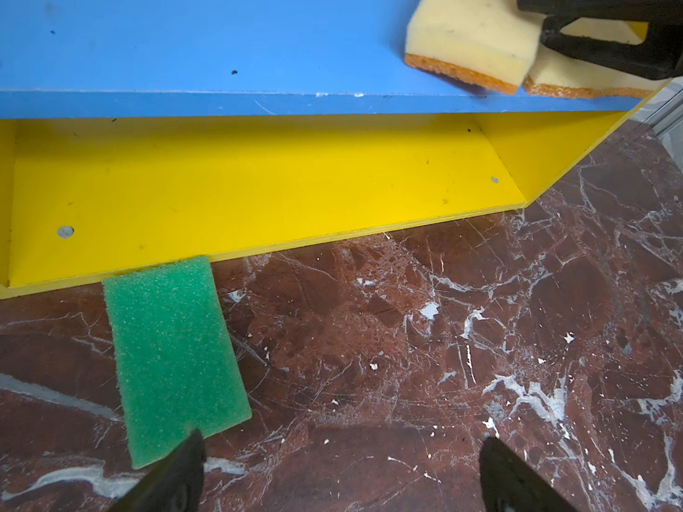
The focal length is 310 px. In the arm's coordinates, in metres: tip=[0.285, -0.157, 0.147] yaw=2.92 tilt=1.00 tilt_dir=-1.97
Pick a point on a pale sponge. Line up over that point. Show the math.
Pale sponge: at (471, 39)
Going straight down, the gripper lands at: (281, 463)
Error right in the picture ≈ 0.066 m
Error up in the picture ≈ 0.188 m
Picture right, in the arm's axes = (cos(yaw), sin(yaw)) = (cos(2.92), sin(2.92)) = (-0.976, 0.220)
Picture up, in the arm's axes = (-sin(yaw), cos(yaw)) = (-0.220, -0.976)
Move = error right * picture right + error up * picture up = 0.066 * (-0.976, 0.220) + 0.188 * (-0.220, -0.976) = (-0.106, -0.169) m
Goal = tip + move = (0.285, -0.157) + (-0.106, -0.169) = (0.179, -0.326) m
Distance to move = sqrt((-0.106)^2 + (-0.169)^2) = 0.199 m
Lined up before moving (within 0.02 m)? 0.199 >= 0.02, so no
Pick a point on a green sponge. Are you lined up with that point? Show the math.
Green sponge: at (182, 390)
Going straight down, the gripper lands at: (281, 463)
Error right in the picture ≈ -0.068 m
Error up in the picture ≈ 0.038 m
Picture right, in the arm's axes = (cos(yaw), sin(yaw)) = (cos(2.92), sin(2.92)) = (-0.976, 0.220)
Picture up, in the arm's axes = (-sin(yaw), cos(yaw)) = (-0.220, -0.976)
Move = error right * picture right + error up * picture up = -0.068 * (-0.976, 0.220) + 0.038 * (-0.220, -0.976) = (0.058, -0.052) m
Goal = tip + move = (0.285, -0.157) + (0.058, -0.052) = (0.343, -0.209) m
Distance to move = sqrt(0.058^2 + (-0.052)^2) = 0.078 m
Lined up (within 0.02 m)? 0.078 >= 0.02, so no
